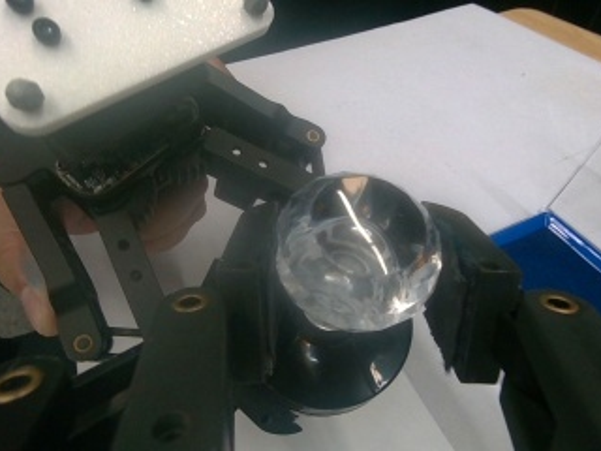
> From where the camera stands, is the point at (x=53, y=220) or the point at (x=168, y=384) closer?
the point at (x=168, y=384)
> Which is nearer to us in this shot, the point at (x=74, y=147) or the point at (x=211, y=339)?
the point at (x=211, y=339)
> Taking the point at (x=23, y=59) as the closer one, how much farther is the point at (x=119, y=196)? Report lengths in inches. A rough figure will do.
2 inches
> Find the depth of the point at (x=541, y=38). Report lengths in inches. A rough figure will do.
17 inches
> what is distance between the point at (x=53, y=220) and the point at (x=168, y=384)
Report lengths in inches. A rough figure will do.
4 inches
